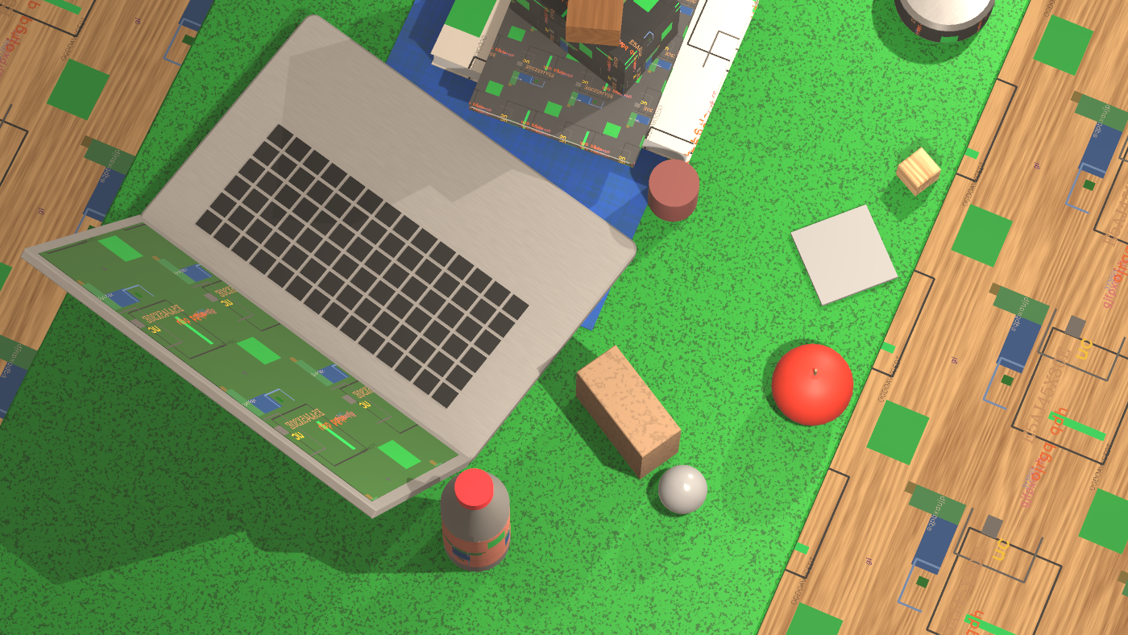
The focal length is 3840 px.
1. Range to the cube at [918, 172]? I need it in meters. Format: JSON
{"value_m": 3.18}
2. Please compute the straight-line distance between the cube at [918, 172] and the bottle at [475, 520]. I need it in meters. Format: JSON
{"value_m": 0.50}
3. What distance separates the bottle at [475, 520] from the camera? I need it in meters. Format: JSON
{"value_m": 2.98}
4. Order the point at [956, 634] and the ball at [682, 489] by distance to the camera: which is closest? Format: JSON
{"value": "ball at [682, 489]"}
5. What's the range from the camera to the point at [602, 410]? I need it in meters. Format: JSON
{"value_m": 3.09}
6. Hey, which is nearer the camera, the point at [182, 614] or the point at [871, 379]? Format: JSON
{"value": "point at [182, 614]"}
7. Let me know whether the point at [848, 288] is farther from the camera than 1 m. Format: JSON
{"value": true}
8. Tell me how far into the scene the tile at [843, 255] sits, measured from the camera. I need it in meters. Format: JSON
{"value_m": 3.18}
